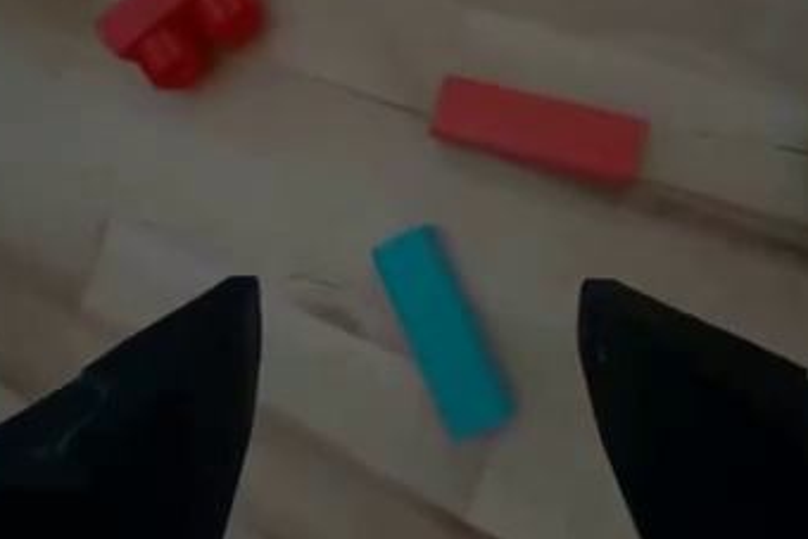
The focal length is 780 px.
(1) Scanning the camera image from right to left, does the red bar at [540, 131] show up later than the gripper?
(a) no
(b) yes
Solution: a
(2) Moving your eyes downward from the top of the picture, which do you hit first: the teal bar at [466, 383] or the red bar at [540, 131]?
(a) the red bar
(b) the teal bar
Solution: a
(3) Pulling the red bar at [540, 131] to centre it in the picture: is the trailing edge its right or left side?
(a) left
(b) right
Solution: b
